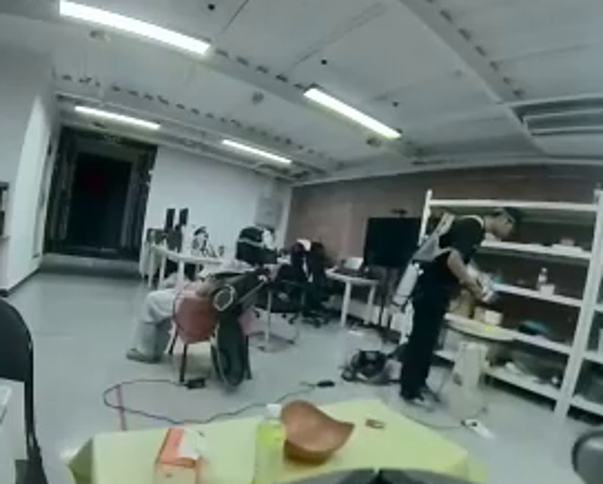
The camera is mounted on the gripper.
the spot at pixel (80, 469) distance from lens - 0.71 meters
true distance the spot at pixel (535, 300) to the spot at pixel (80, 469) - 3.71 meters
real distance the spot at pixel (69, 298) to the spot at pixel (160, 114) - 2.86 meters
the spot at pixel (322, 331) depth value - 4.21 meters
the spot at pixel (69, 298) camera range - 3.80 meters
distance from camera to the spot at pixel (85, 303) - 3.72 meters
